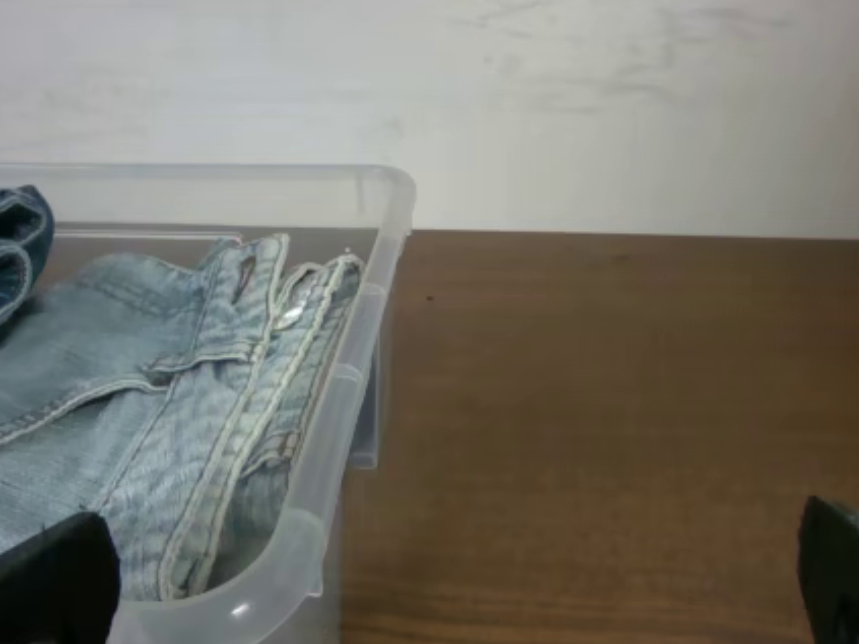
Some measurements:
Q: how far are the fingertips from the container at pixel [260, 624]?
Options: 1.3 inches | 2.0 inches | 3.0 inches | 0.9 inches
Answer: 2.0 inches
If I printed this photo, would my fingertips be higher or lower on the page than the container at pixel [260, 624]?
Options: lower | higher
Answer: higher
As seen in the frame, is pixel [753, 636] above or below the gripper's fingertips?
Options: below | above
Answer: below
